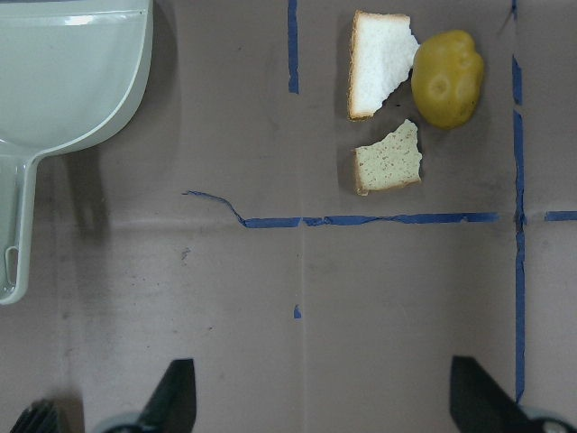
### You're looking through the wrist camera. How would you move to aim straight at the potato seen at (447, 79)? Reply in plain English.
You'd go 133 millimeters to the right and 158 millimeters up.

### Please say distance from gripper finger tip until the bread seen at (380, 64). Reply in plain English.
It's 345 millimeters.

### Still short of the potato seen at (447, 79) after the jaws advance 340 millimeters straight ahead?
Nope.

